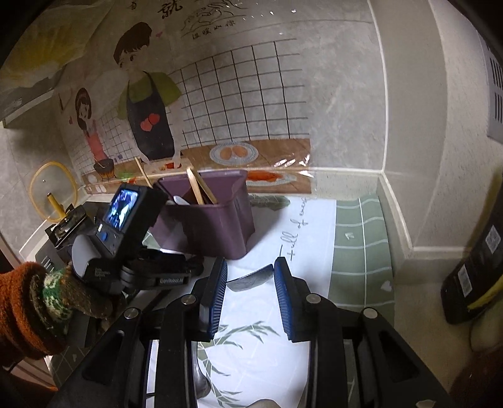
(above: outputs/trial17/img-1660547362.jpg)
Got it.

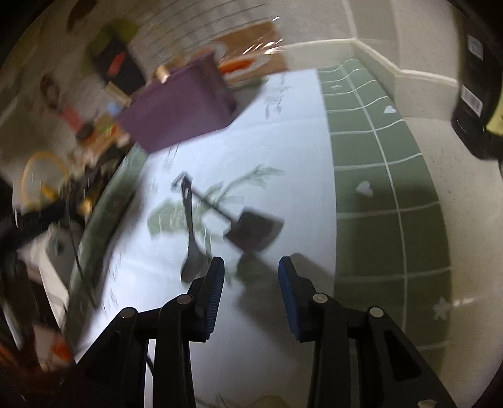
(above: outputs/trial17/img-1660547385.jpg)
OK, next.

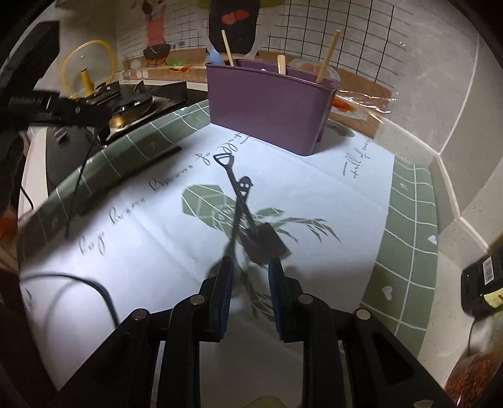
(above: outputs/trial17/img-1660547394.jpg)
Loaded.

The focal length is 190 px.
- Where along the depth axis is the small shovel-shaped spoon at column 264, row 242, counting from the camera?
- ~0.170 metres
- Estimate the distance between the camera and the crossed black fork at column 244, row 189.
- ~0.209 metres
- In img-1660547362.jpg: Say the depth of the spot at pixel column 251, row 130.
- ~0.358 metres
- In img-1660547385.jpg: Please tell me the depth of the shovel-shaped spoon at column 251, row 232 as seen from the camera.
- ~0.152 metres
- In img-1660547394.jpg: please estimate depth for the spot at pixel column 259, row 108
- ~0.234 metres
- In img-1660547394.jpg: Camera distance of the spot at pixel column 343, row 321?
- ~0.065 metres
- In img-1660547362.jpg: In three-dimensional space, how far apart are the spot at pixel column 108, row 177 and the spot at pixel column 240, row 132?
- ~0.643 metres
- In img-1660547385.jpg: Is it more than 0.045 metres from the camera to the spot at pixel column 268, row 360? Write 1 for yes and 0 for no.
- 1
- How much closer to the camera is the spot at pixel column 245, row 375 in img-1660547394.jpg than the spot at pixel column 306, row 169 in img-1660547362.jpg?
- 0.260 metres
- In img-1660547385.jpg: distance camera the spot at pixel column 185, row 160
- ~0.249 metres
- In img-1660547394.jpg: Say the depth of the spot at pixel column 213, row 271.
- ~0.150 metres
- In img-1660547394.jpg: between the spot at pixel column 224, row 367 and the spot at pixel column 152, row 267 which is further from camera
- the spot at pixel column 152, row 267
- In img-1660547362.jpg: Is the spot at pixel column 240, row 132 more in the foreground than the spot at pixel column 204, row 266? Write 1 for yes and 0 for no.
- 0
